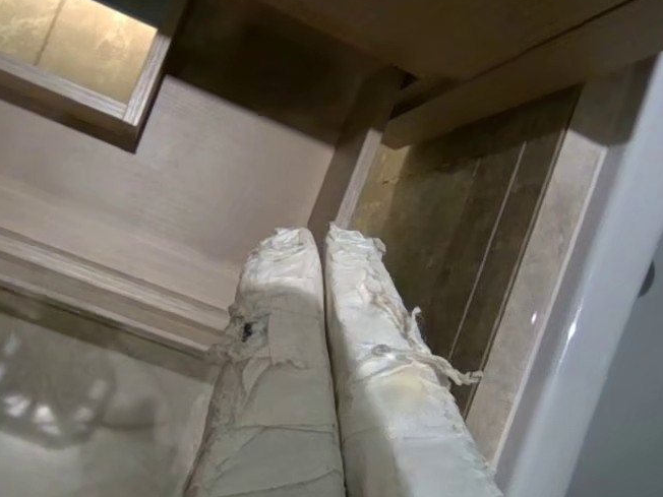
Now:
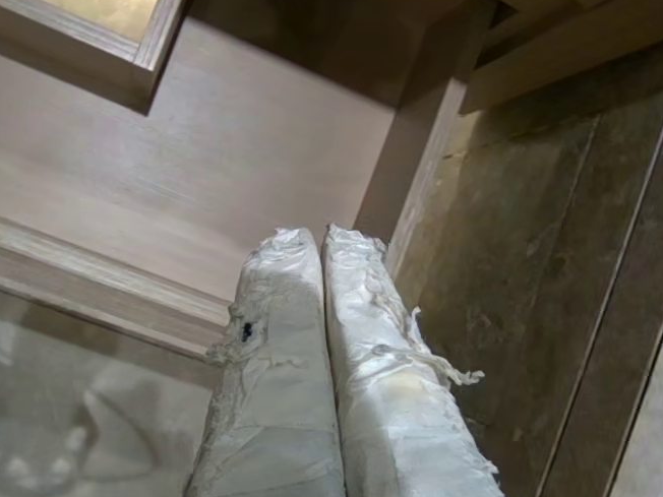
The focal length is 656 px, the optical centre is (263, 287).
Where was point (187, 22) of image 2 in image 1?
[166, 80]
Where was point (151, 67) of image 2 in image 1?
[136, 121]
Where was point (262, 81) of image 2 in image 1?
[227, 125]
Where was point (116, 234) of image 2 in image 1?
[110, 247]
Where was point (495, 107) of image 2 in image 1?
[420, 144]
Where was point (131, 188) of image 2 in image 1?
[122, 211]
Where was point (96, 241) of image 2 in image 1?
[93, 253]
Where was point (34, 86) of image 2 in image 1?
[44, 131]
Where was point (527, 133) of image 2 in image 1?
[436, 167]
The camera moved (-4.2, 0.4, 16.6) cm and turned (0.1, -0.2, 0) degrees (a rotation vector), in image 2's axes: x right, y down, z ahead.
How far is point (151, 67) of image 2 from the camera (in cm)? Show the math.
In image 1: (136, 121)
Lens distortion: small
With the camera's turn undone = (136, 121) rotated by (-0.1, 0.2, 0) degrees = (138, 122)
Disparity in y = 122 - 67 = 55 px
Pixels from centre = 122 - 287 = -165 px
Depth = (focal length * move down - pixels from centre * move ahead) / disparity = (656 * 0.4 - (-165) * 16.6) / 55 = (262.4 - (-2739)) / 55 = 3001.4 / 55 = 54.6 cm
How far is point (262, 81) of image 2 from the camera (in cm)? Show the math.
In image 1: (227, 125)
Lens distortion: small
With the camera's turn undone = (227, 125) rotated by (-0.1, 0.2, 0) degrees = (229, 126)
Disparity in y = 126 - 81 = 45 px
Pixels from centre = 126 - 287 = -161 px
Depth = (focal length * move down - pixels from centre * move ahead) / disparity = (656 * 0.4 - (-161) * 16.6) / 45 = (262.4 - (-2672.6)) / 45 = 2935 / 45 = 65.2 cm
